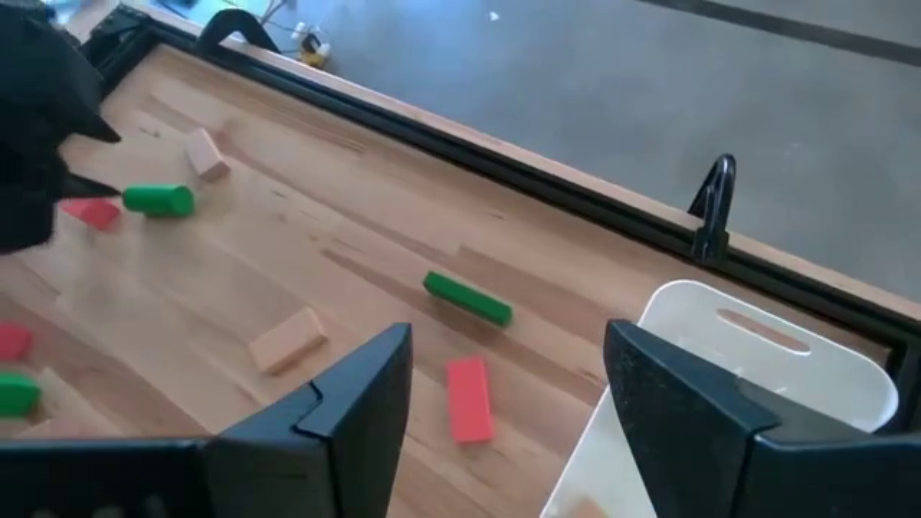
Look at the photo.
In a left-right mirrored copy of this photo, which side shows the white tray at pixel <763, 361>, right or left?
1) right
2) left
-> 2)
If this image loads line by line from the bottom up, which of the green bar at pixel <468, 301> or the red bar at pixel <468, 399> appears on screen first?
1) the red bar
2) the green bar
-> 1)
